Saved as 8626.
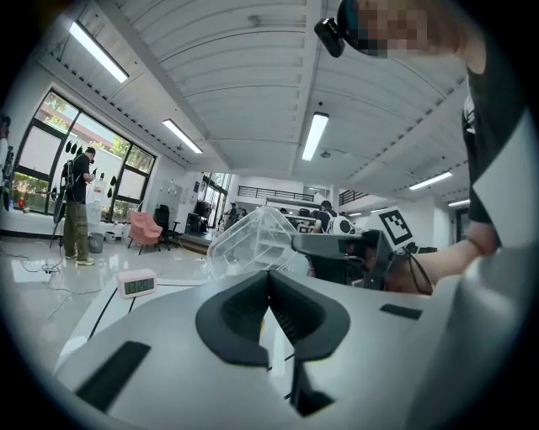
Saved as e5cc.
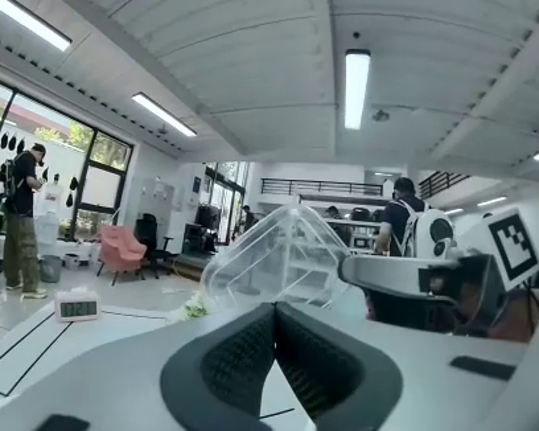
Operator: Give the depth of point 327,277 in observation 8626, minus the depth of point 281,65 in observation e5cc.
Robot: -1.69 metres
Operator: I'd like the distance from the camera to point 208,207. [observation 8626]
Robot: 4.88 metres
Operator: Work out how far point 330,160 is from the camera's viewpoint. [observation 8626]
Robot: 2.93 metres
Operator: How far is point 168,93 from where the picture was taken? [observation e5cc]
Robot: 2.34 metres
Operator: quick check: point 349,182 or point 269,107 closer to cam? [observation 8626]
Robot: point 269,107
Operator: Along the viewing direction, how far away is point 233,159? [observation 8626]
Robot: 3.66 metres
